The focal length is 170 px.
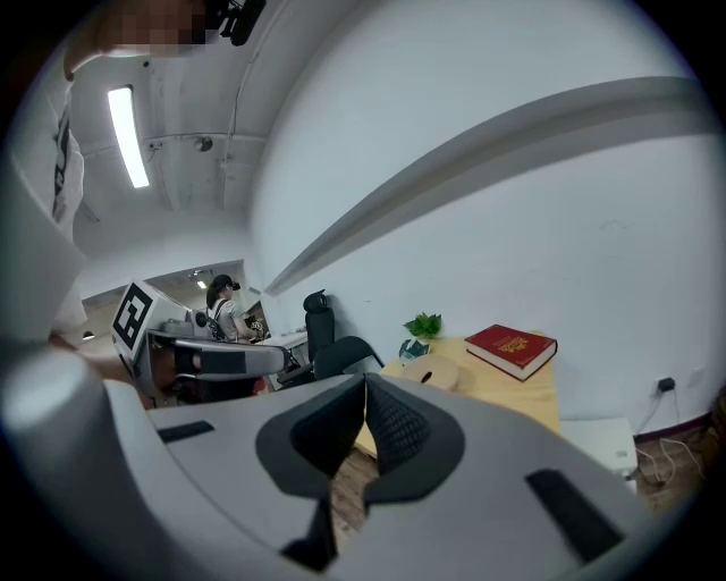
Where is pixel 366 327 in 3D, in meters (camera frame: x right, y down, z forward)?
(0.017, 0.272, 1.221)

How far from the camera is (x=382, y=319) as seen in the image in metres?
1.089

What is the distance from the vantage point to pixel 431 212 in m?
0.713

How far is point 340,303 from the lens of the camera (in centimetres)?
138.6

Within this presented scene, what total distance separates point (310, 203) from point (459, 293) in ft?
3.632

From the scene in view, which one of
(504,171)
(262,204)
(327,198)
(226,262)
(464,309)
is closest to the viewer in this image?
(504,171)

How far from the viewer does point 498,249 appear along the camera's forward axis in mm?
555

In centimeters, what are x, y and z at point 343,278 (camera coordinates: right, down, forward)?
(-16.3, -8.6, 129.1)

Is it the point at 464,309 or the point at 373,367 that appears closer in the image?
the point at 464,309

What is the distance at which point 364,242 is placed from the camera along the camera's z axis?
3.439 feet

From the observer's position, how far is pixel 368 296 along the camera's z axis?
1.142 meters

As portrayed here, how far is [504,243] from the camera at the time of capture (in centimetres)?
53.5

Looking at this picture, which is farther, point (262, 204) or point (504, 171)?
point (262, 204)

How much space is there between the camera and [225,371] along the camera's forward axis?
0.111m

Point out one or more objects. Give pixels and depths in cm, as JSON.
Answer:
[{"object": "box", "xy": [432, 373], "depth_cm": 45.5}]

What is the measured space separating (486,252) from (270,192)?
2158mm

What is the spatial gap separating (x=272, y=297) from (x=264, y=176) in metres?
1.985

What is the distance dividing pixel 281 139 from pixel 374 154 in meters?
1.429
